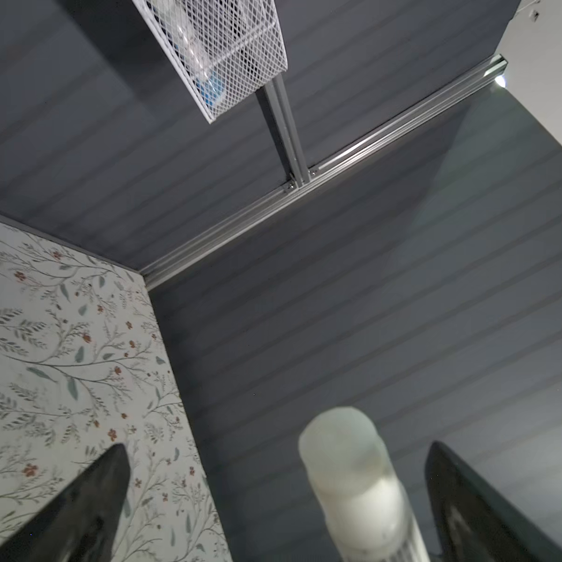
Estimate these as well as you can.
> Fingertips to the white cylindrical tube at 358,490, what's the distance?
Roughly 2.6 centimetres.
